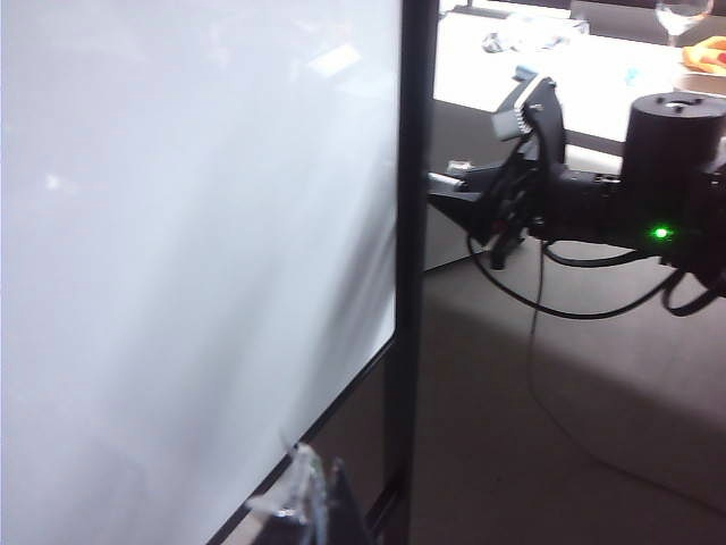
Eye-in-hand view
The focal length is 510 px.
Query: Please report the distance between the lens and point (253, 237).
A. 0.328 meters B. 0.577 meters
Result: A
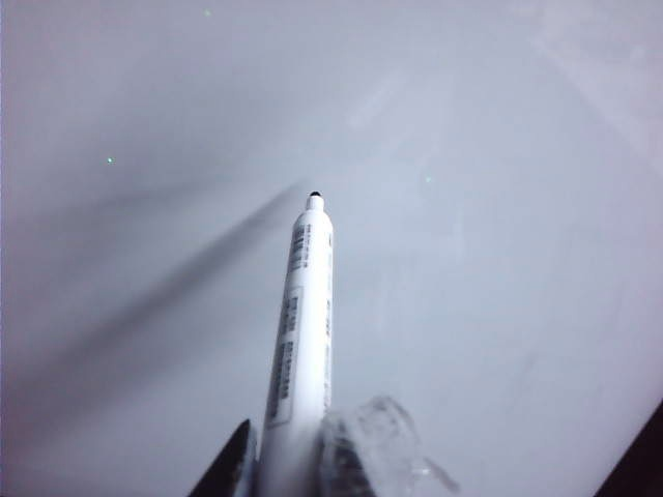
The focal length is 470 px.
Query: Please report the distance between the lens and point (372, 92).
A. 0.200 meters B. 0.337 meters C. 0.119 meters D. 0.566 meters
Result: A
